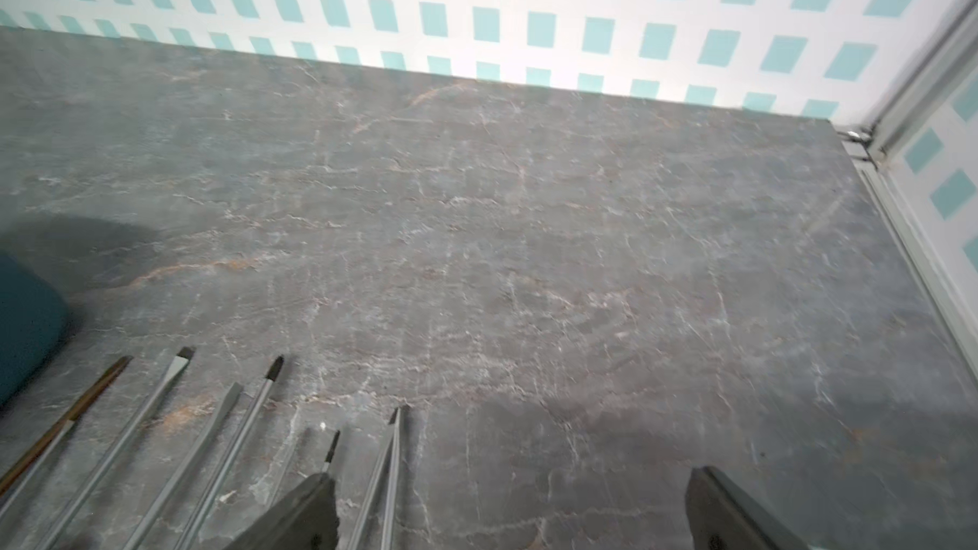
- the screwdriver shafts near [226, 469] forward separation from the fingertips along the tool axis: 2.2 in
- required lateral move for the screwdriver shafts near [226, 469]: left
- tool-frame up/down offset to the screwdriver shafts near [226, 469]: down 2.2 in
